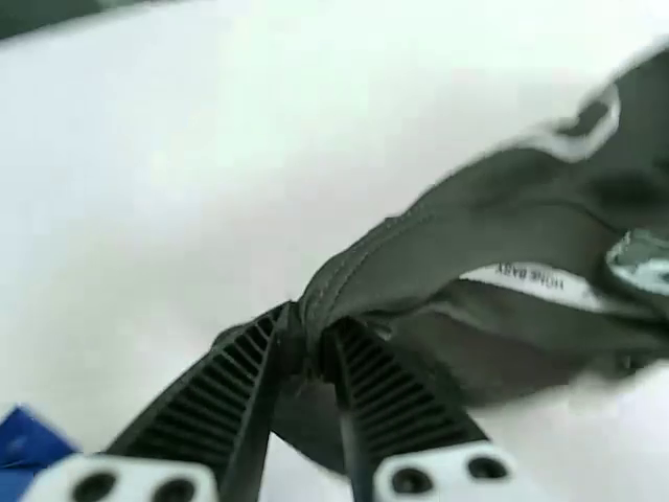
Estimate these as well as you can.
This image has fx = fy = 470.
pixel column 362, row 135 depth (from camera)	36.0 cm
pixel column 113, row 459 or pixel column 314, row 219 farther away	Pixel column 314, row 219
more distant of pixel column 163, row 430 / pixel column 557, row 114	Pixel column 557, row 114
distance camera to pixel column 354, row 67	37.8 cm
